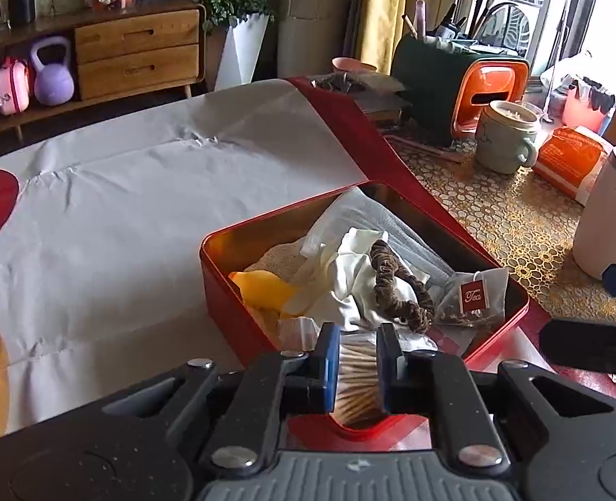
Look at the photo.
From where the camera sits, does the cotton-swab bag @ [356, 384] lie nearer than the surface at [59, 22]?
Yes.

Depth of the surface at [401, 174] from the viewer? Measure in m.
About 0.443m.

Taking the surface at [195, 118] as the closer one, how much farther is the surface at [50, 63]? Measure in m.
About 0.663m.

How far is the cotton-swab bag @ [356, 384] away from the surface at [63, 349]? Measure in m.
About 0.214m.

